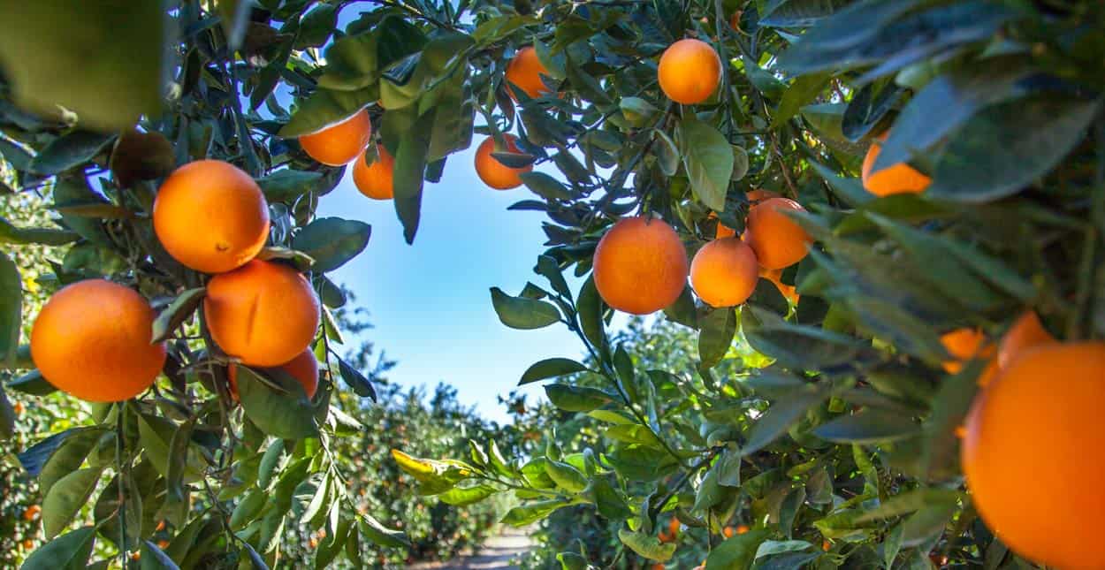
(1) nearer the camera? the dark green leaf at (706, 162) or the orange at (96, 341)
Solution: The orange
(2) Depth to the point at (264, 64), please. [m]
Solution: Around 0.799 m
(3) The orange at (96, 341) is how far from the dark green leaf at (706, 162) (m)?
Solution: Around 0.432 m
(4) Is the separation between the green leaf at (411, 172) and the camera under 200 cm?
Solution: Yes
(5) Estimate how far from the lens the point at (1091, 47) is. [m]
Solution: Around 0.396 m
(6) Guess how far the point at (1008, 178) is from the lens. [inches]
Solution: Around 14.9 in
